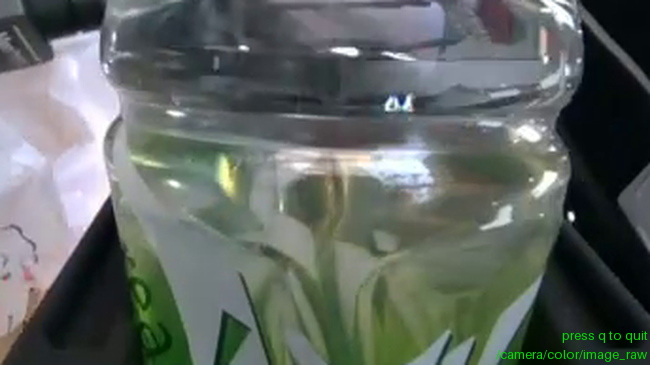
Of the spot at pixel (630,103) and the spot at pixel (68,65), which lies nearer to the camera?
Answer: the spot at pixel (68,65)
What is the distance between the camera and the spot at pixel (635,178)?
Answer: approx. 2.8 meters
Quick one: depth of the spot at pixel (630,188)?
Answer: approx. 2.8 meters
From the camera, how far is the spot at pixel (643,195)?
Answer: approx. 2.7 meters
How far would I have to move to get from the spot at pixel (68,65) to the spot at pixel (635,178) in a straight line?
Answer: approx. 2.8 meters
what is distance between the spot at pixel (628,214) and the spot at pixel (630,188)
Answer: approx. 0.1 meters
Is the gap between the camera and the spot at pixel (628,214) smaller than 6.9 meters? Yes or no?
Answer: yes
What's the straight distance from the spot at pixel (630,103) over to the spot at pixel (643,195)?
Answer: approx. 0.4 meters
